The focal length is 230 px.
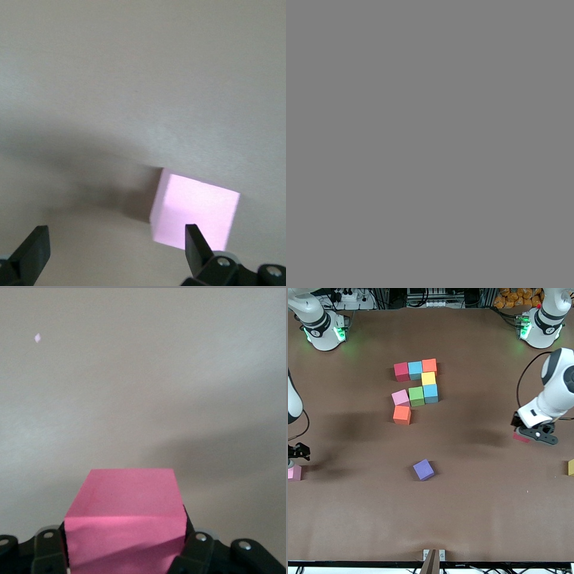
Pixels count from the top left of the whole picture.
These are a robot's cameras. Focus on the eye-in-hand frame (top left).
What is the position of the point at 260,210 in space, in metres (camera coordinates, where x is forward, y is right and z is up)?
(0.259, 0.129, -0.075)

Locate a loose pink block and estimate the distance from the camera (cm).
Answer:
(194, 208), 19.7 cm

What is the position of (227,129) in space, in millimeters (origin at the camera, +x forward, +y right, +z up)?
(259, 94, 15)

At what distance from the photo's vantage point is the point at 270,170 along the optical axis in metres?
0.260

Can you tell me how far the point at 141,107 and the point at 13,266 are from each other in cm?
18.9

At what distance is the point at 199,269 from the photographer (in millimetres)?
117

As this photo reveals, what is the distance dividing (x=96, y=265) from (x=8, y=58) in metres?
0.250

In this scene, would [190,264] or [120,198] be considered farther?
[120,198]

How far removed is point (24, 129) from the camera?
25.0 cm

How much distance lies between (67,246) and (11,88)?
18.5 cm

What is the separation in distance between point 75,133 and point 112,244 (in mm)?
129

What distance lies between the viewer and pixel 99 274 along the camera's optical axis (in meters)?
0.249

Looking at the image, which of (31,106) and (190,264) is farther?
(31,106)

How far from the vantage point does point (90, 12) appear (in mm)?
255

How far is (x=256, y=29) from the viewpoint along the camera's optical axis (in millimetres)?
262

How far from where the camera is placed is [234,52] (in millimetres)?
261

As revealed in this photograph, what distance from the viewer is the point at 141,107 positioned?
0.840 ft
